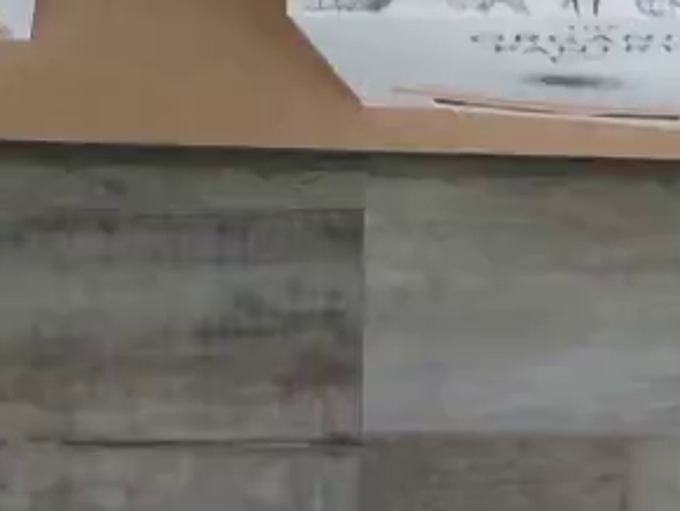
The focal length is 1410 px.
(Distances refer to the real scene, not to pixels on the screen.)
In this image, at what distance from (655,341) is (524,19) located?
266 millimetres

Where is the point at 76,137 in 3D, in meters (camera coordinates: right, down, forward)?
(-0.084, -0.038, 0.455)

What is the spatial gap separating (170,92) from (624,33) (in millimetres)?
208

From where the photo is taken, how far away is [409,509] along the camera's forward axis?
516 millimetres

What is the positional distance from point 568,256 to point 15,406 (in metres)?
0.212

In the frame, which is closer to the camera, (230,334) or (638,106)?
(638,106)

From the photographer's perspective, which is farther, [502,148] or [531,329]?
[531,329]

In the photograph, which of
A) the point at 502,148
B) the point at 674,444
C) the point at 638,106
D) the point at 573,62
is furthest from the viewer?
the point at 674,444

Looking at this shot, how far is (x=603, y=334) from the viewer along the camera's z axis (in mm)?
511

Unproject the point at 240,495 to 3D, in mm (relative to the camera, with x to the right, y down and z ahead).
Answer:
(-36, 88, 522)

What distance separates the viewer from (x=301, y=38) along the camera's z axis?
447mm

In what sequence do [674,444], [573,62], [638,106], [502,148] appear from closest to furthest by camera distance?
[573,62], [638,106], [502,148], [674,444]

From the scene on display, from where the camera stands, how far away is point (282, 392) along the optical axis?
1.710 ft

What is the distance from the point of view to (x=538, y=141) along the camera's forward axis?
44.0 cm

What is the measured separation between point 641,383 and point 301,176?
14.5 centimetres

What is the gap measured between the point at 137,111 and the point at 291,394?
0.128 m

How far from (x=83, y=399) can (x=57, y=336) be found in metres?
0.025

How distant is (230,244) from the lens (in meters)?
0.524

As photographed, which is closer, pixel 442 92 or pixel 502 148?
pixel 442 92

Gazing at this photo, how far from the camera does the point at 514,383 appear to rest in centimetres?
51.3

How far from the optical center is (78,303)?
529mm

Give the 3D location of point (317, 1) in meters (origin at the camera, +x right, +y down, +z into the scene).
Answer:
(-0.004, -0.048, 0.266)

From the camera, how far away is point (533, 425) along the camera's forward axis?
1.681ft
